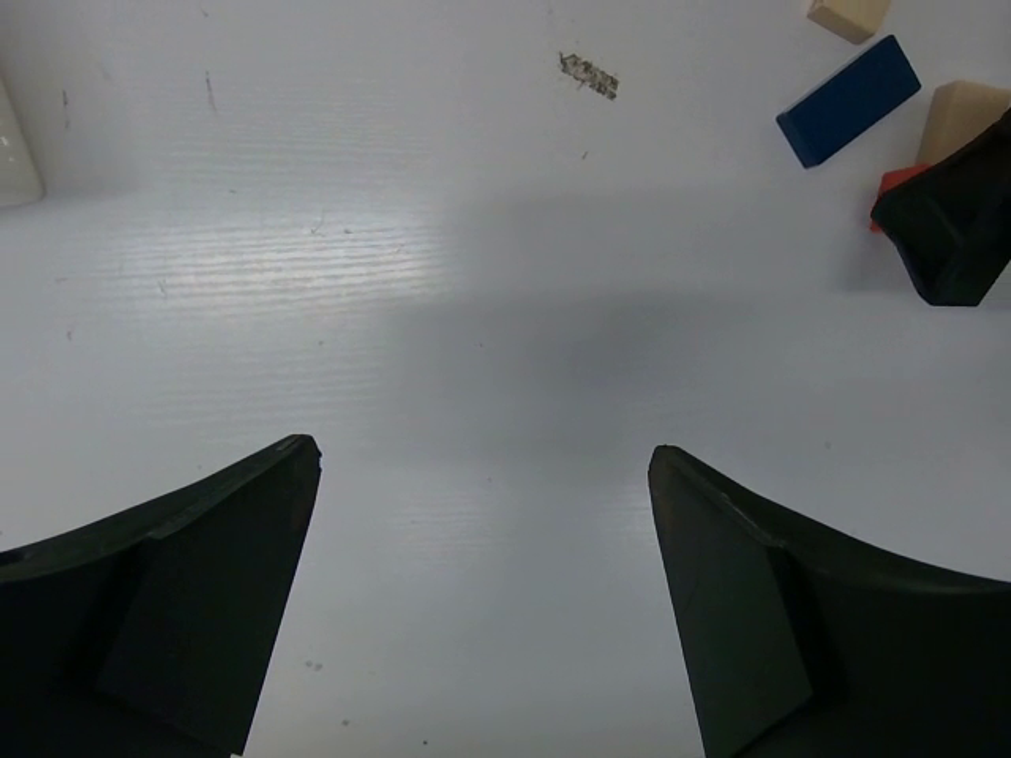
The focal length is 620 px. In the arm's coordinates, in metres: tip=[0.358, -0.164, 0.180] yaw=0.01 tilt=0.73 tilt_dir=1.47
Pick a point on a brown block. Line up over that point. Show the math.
Brown block: pixel (967, 109)
Spot straight below the gripper: (462, 366)
Offset right in the image ≈ 0.242 m
Offset up in the image ≈ 0.127 m
Image right, in the arm's axes = (cos(yaw), sin(yaw)) = (cos(0.01), sin(0.01)) = (1.000, 0.010)
Image up, in the arm's axes = (-sin(yaw), cos(yaw)) = (-0.010, 1.000)
Move = offset right × image right + offset up × image up = 0.242 × (1.000, 0.010) + 0.127 × (-0.010, 1.000) = (0.241, 0.129) m
New position = tip + move = (0.358, -0.164) + (0.241, 0.129) = (0.599, -0.035) m
Distance to move = √(0.241² + 0.129²) = 0.273 m
Lined up to begin with (within 0.02 m)? 0.273 ≥ 0.02, so no
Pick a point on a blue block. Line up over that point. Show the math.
Blue block: pixel (879, 79)
Spot straight below the gripper: (462, 366)
Offset right in the image ≈ 0.195 m
Offset up in the image ≈ 0.138 m
Image right, in the arm's axes = (cos(yaw), sin(yaw)) = (cos(0.01), sin(0.01)) = (1.000, 0.010)
Image up, in the arm's axes = (-sin(yaw), cos(yaw)) = (-0.010, 1.000)
Move = offset right × image right + offset up × image up = 0.195 × (1.000, 0.010) + 0.138 × (-0.010, 1.000) = (0.194, 0.140) m
New position = tip + move = (0.358, -0.164) + (0.194, 0.140) = (0.552, -0.024) m
Distance to move = √(0.194² + 0.140²) = 0.239 m
Lined up to begin with (within 0.02 m)? 0.239 ≥ 0.02, so no
